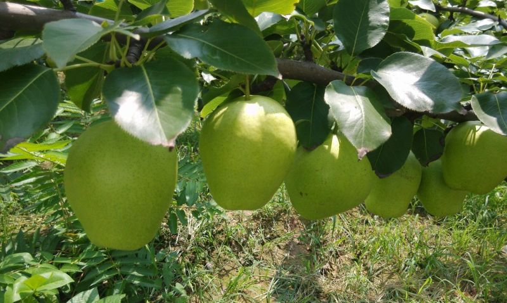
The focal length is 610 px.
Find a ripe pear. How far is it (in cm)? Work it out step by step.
Location: (119, 186)
Opposite edges: (99, 123), (138, 248)
Size in the image = sqrt((138 - 99)^2 + (248 - 123)^2) = 131 px
True size ≈ 10.1 cm
Distance from the camera = focal length * true size / size in the image = 610 * 10.1 / 131 = 47.0 cm
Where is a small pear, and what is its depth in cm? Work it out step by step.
Location: (247, 151)
Opposite edges: (231, 208), (262, 97)
Size in the image = sqrt((262 - 231)^2 + (208 - 97)^2) = 115 px
True size ≈ 9.5 cm
Distance from the camera = focal length * true size / size in the image = 610 * 9.5 / 115 = 50.4 cm
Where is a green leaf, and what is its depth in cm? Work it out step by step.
Location: (225, 48)
Opposite edges: (165, 35), (275, 62)
Size in the image = sqrt((275 - 165)^2 + (62 - 35)^2) = 113 px
True size ≈ 8.7 cm
Distance from the camera = focal length * true size / size in the image = 610 * 8.7 / 113 = 47.0 cm
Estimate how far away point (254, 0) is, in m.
0.55
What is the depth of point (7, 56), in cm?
45.8
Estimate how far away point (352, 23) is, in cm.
60.2
